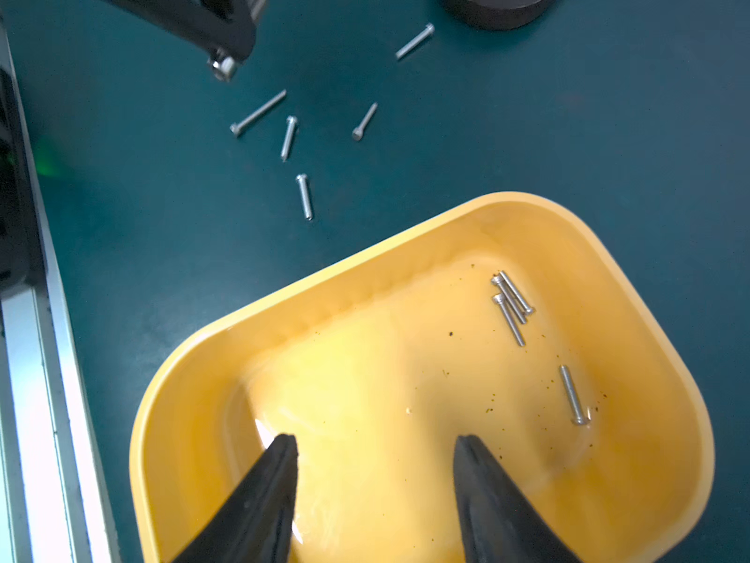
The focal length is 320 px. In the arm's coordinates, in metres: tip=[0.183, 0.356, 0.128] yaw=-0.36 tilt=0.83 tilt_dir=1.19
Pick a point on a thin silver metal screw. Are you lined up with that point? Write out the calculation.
Thin silver metal screw: at (264, 108)
Spot straight below the gripper: (358, 431)
Gap right in the picture ~ -0.086 m
Gap up in the picture ~ 0.241 m
Picture right, in the arm's axes = (cos(yaw), sin(yaw)) = (cos(-0.36), sin(-0.36)) = (0.936, -0.352)
Picture up, in the arm's axes = (-sin(yaw), cos(yaw)) = (0.352, 0.936)
Move = gap right * picture right + gap up * picture up = -0.086 * (0.936, -0.352) + 0.241 * (0.352, 0.936) = (0.004, 0.256) m
New position = tip + move = (0.183, 0.356) + (0.004, 0.256) = (0.187, 0.612) m
Distance to move = sqrt(0.004**2 + 0.256**2) = 0.256 m
Lined up (within 0.02 m)? 0.256 >= 0.02, so no
